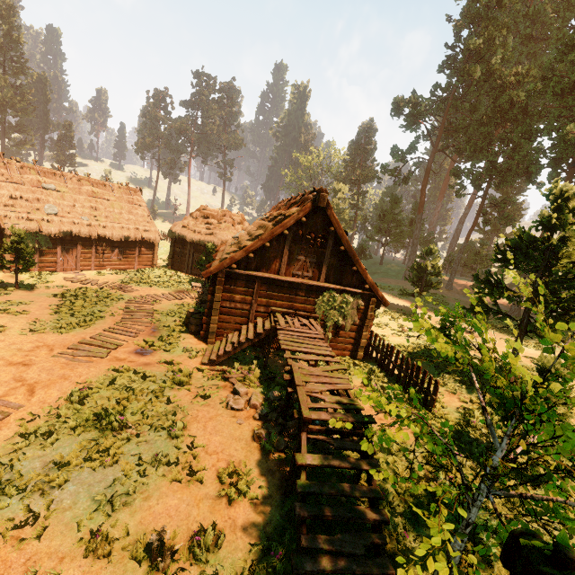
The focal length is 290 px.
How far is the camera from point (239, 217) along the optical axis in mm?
28438

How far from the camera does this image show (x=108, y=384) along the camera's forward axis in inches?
351

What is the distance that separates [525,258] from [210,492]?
45.7 ft

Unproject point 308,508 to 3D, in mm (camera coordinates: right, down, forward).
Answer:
(376, 3932, 5125)

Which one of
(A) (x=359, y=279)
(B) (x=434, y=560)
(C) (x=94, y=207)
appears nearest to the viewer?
(B) (x=434, y=560)

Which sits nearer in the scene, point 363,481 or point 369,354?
point 363,481

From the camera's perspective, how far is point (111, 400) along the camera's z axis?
834 centimetres

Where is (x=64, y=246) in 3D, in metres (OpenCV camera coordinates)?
(-17.99, -3.29, 23.17)

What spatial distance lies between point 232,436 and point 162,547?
2726mm

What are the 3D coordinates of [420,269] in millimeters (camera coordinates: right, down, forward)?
(11459, -1515, 24859)

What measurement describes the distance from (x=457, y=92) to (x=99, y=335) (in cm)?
4551

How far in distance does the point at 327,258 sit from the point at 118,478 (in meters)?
11.2

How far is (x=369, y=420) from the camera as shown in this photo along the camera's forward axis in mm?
6500

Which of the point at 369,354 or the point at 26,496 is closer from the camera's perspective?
the point at 26,496

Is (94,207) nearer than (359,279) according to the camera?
No

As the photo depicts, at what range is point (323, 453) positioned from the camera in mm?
7484

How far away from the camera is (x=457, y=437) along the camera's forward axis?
901 centimetres

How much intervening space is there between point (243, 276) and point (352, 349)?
7.01 m

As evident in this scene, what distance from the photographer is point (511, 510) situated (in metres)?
6.90

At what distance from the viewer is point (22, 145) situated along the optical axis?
2322 inches

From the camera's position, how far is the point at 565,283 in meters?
11.5

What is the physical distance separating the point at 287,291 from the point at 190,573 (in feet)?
34.0

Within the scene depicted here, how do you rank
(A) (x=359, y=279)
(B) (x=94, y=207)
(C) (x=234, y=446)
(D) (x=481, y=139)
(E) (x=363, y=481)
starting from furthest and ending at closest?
(D) (x=481, y=139) > (B) (x=94, y=207) > (A) (x=359, y=279) > (C) (x=234, y=446) > (E) (x=363, y=481)
